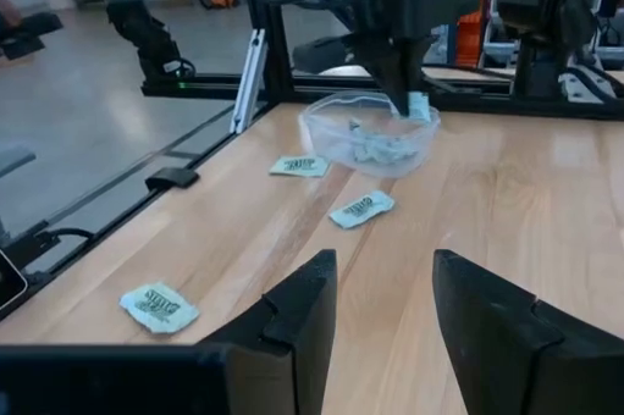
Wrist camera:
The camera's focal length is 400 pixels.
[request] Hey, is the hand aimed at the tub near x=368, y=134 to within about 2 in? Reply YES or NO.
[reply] YES
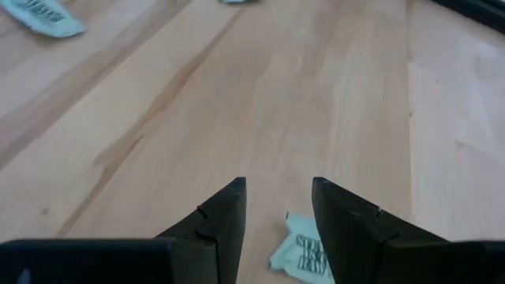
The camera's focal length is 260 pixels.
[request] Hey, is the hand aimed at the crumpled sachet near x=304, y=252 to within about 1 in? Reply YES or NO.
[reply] NO
